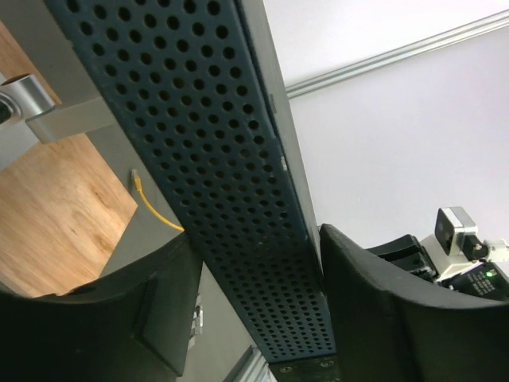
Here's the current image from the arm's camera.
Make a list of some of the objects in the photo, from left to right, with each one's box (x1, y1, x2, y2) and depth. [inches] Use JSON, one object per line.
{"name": "wooden board", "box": [0, 23, 136, 297], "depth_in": 14.9}
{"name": "metal bracket", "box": [0, 75, 116, 143], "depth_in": 11.7}

